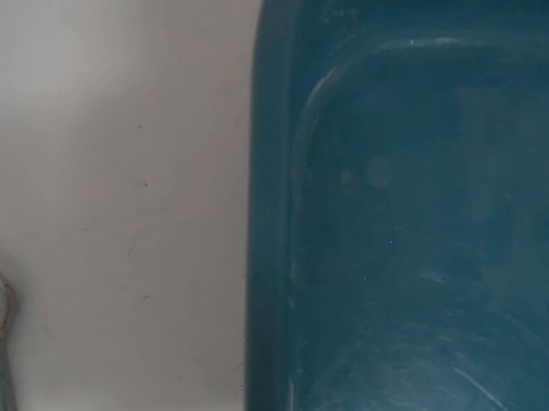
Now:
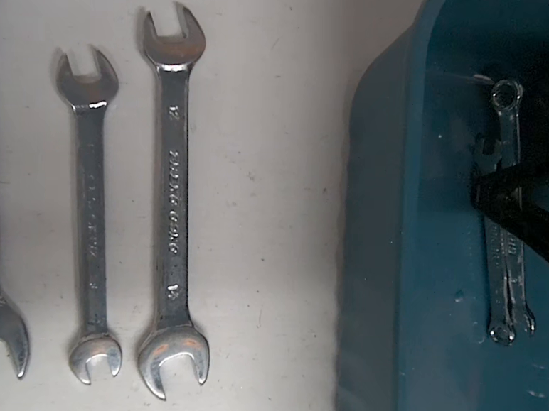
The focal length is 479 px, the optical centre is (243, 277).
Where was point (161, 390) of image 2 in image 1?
out of view
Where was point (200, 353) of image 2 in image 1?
out of view
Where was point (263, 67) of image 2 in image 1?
[119, 294]
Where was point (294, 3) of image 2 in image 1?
[149, 178]
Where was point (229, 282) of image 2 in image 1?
out of view
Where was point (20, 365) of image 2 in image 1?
out of view
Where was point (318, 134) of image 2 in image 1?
[229, 365]
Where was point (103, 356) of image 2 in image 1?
out of view
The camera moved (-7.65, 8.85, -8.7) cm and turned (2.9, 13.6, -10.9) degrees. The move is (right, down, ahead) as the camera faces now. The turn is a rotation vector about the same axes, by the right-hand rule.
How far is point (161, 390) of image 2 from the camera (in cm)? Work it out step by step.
In image 1: out of view, so can't triangulate
Estimated depth: about 19.8 cm
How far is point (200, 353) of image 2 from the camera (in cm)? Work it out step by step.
In image 1: out of view, so can't triangulate
Estimated depth: about 20.1 cm
